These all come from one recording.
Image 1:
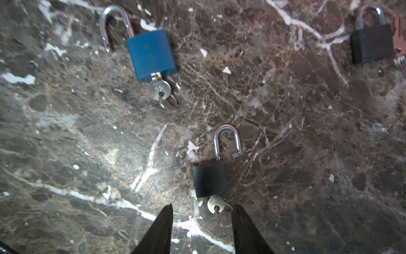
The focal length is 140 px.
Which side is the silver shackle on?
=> Right.
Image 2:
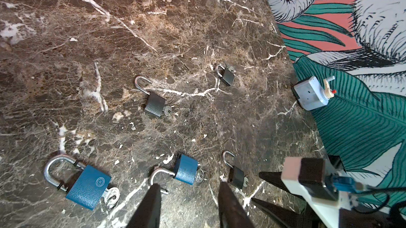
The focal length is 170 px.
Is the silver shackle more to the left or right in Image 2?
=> Left.
